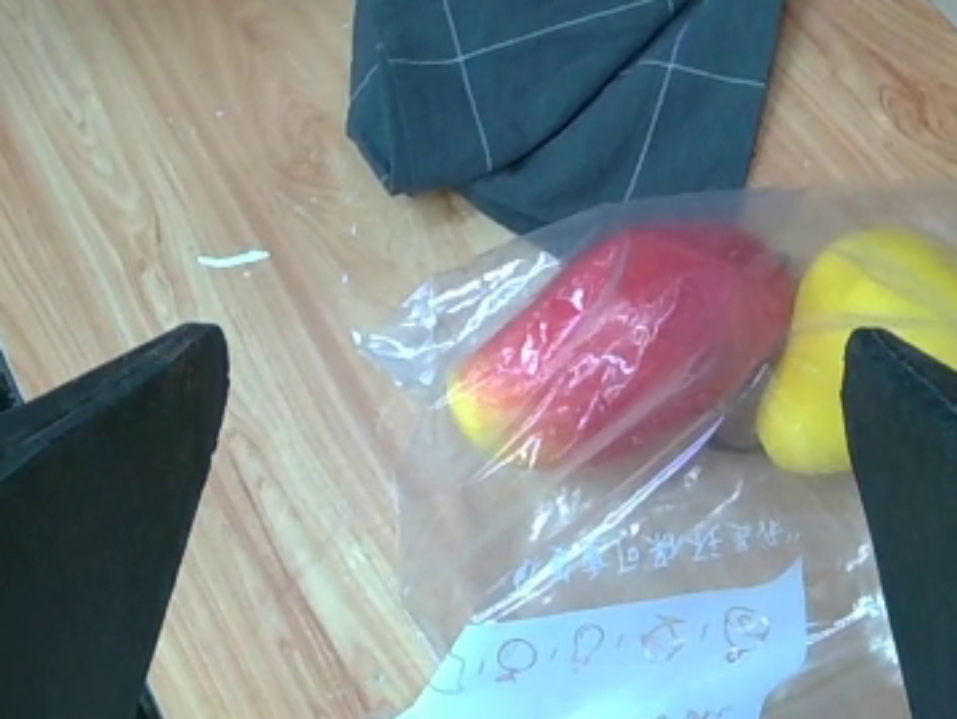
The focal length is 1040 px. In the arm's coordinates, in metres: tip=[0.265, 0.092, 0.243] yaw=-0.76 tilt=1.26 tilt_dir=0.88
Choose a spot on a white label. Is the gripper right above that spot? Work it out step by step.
White label: at (543, 717)
Where the gripper would land: (700, 516)
Error right in the picture ≈ -0.028 m
Error up in the picture ≈ -0.055 m
Picture right, in the arm's axes = (cos(yaw), sin(yaw)) = (cos(-0.76), sin(-0.76)) = (0.725, -0.689)
Picture up, in the arm's axes = (-sin(yaw), cos(yaw)) = (0.689, 0.725)
Move = error right · picture right + error up · picture up = -0.028 · (0.725, -0.689) + (-0.055) · (0.689, 0.725) = (-0.058, -0.021) m
Target = tip + move = (0.265, 0.092) + (-0.058, -0.021) = (0.207, 0.071) m
Length of the move = √((-0.058)² + (-0.021)²) = 0.062 m
Lined up (within 0.02 m)? 0.062 ≥ 0.02, so no
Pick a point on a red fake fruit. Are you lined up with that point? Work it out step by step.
Red fake fruit: at (664, 319)
Where the gripper would land: (700, 516)
Error right in the picture ≈ -0.002 m
Error up in the picture ≈ 0.052 m
Picture right, in the arm's axes = (cos(yaw), sin(yaw)) = (cos(-0.76), sin(-0.76)) = (0.725, -0.689)
Picture up, in the arm's axes = (-sin(yaw), cos(yaw)) = (0.689, 0.725)
Move = error right · picture right + error up · picture up = -0.002 · (0.725, -0.689) + 0.052 · (0.689, 0.725) = (0.034, 0.039) m
Target = tip + move = (0.265, 0.092) + (0.034, 0.039) = (0.299, 0.131) m
Length of the move = √(0.034² + 0.039²) = 0.052 m
Lined up (within 0.02 m)? 0.052 ≥ 0.02, so no
